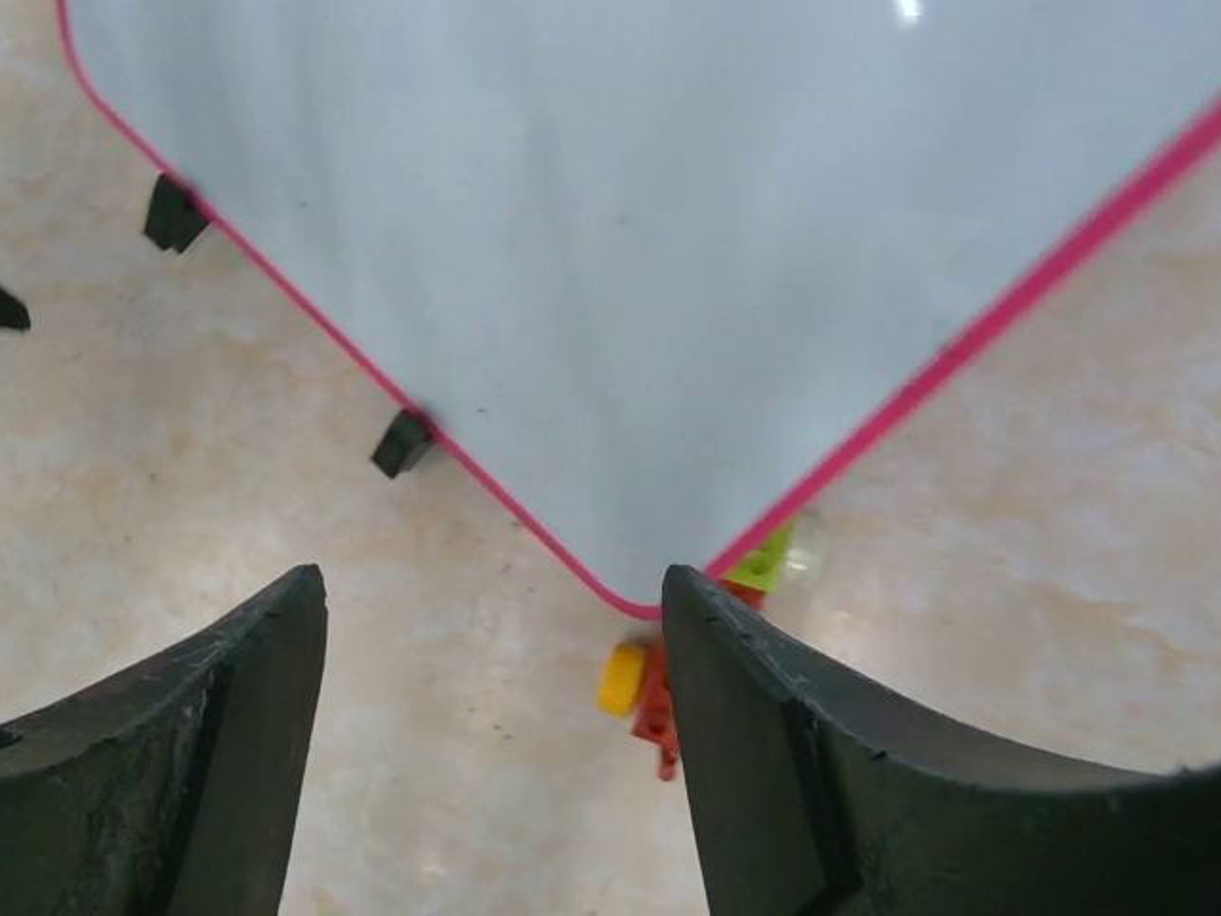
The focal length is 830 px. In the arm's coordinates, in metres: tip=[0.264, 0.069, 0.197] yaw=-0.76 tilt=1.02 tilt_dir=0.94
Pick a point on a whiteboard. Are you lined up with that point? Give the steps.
Whiteboard: at (661, 224)
Spot straight below the gripper: (592, 579)
Gap right in the image ≈ 0.029 m
Gap up in the image ≈ 0.092 m
Image right, in the arm's axes = (cos(yaw), sin(yaw)) = (cos(-0.76), sin(-0.76)) = (0.725, -0.689)
Image up, in the arm's axes = (-sin(yaw), cos(yaw)) = (0.689, 0.725)
Move = gap right * image right + gap up * image up = 0.029 * (0.725, -0.689) + 0.092 * (0.689, 0.725) = (0.084, 0.047) m
Target = tip + move = (0.264, 0.069) + (0.084, 0.047) = (0.348, 0.116) m
Distance to move = sqrt(0.084^2 + 0.047^2) = 0.096 m
Lined up (within 0.02 m)? 0.096 >= 0.02, so no
